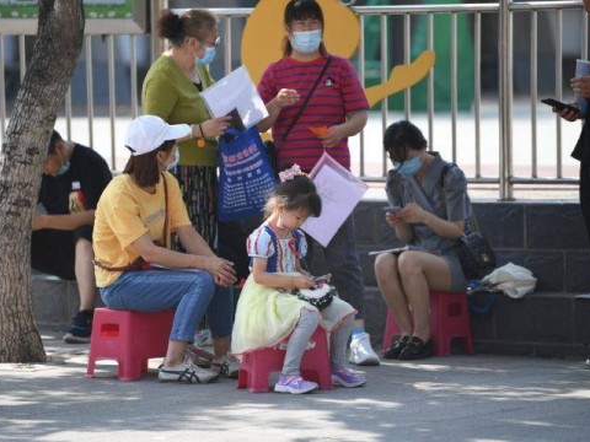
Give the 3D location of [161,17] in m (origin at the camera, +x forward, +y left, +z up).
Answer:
(18.78, 0.73, 1.11)

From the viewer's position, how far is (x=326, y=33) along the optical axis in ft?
71.4

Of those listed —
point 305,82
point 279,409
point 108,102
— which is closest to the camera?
point 279,409

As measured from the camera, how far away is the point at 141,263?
58.4ft

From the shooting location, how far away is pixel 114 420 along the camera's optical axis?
15.4 m

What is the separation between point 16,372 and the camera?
60.2ft

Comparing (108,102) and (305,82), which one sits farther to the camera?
(108,102)

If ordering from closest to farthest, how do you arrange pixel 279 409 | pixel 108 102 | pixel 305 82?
pixel 279 409
pixel 305 82
pixel 108 102

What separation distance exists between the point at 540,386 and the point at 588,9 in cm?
198

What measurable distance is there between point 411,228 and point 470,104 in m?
3.01

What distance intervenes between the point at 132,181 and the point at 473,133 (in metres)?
4.66

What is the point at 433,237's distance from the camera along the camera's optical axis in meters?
19.6

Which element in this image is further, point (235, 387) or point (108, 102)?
point (108, 102)

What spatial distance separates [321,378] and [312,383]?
0.21 meters

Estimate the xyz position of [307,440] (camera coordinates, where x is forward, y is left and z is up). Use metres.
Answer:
(14.30, -0.05, -0.91)

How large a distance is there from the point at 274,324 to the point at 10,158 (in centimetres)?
281

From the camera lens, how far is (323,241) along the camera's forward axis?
1872 cm

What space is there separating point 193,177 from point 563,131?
12.4 ft

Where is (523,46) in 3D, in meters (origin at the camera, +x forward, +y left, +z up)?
(22.24, -1.47, 1.13)

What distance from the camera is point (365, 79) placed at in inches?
863

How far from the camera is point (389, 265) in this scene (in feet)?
63.7

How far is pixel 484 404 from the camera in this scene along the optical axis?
16.1 metres
